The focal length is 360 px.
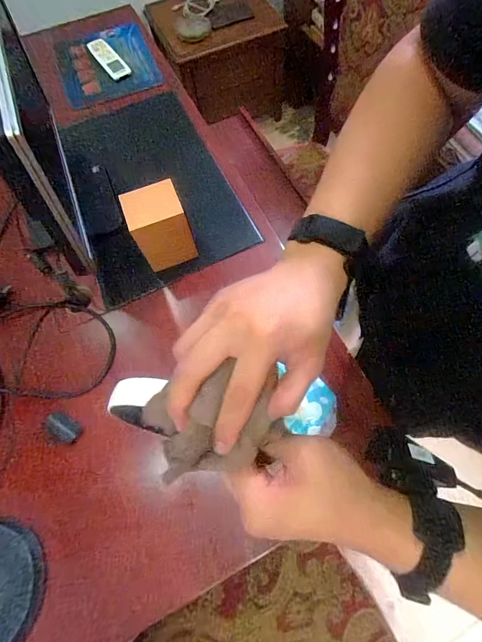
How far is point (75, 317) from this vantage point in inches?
26.08

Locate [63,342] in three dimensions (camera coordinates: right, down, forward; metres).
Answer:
(-0.304, 0.031, 0.652)

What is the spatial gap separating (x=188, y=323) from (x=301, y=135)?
134.1 centimetres

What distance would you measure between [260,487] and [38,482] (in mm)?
472

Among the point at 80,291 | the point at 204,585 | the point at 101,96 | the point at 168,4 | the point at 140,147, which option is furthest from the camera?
the point at 168,4

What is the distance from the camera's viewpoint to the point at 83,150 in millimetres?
738

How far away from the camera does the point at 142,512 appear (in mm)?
564

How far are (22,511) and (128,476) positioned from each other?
6.10 inches

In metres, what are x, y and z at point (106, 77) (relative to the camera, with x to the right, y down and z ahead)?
(-0.334, -0.606, 0.841)

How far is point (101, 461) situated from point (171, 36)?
131.7 cm

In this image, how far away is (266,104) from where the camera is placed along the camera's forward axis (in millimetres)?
1481

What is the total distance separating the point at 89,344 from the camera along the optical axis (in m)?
0.655

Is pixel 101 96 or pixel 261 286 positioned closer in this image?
pixel 261 286

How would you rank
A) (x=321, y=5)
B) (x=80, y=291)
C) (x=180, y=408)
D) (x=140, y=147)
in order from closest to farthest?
(x=180, y=408) → (x=80, y=291) → (x=140, y=147) → (x=321, y=5)

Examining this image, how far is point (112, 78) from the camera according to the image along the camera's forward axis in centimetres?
84.6

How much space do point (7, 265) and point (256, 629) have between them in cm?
79.5

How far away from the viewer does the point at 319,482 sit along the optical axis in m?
0.273

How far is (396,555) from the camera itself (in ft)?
0.850

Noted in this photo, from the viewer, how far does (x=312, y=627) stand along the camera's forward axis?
73.2cm

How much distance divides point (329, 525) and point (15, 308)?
24.78 inches

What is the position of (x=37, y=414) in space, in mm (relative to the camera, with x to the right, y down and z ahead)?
(-323, 142, 624)

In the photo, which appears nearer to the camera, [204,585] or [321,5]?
[204,585]

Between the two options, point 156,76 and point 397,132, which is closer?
point 397,132
